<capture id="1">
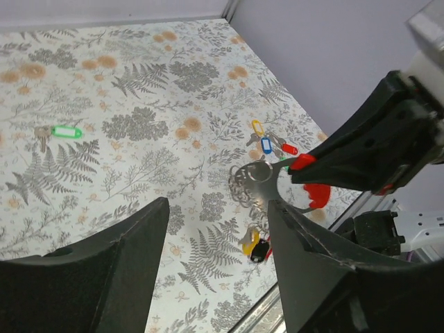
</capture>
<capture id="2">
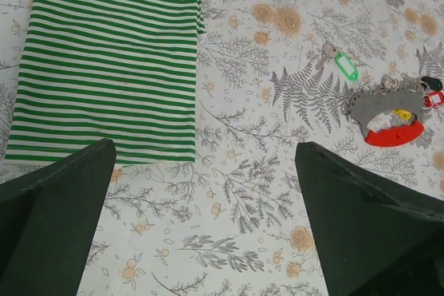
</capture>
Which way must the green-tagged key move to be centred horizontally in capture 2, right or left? Left
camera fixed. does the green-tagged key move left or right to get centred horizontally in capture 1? Right
